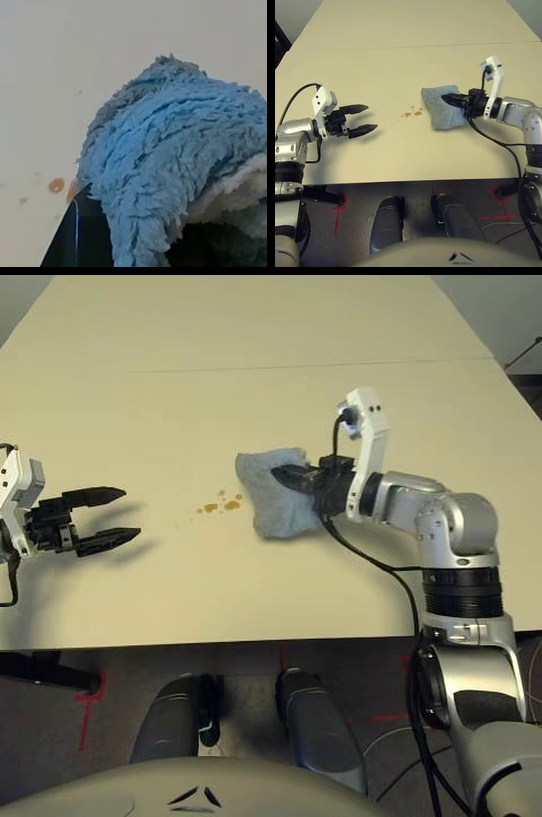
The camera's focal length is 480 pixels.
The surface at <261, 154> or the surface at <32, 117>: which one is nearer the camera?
the surface at <261, 154>
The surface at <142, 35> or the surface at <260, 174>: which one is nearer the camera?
the surface at <260, 174>
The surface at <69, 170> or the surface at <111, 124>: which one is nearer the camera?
the surface at <111, 124>
